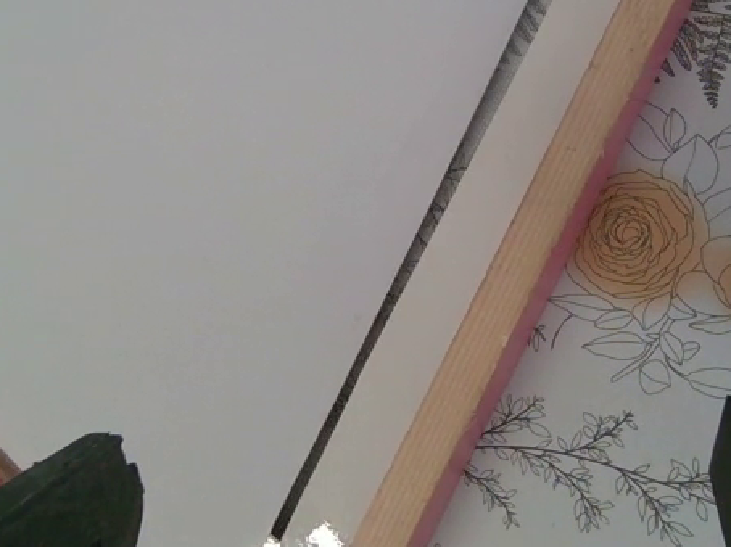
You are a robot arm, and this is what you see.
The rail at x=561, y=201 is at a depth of 20 cm.
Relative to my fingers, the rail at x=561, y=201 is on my right.
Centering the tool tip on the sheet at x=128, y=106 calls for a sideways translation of 12 cm left.
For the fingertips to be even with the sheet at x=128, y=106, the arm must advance 20 cm.
